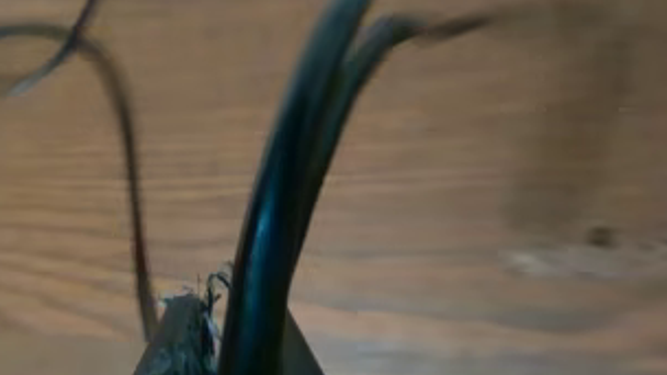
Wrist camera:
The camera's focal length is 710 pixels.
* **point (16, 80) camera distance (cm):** 44.1
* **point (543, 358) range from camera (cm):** 34.7
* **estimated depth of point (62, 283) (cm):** 41.9
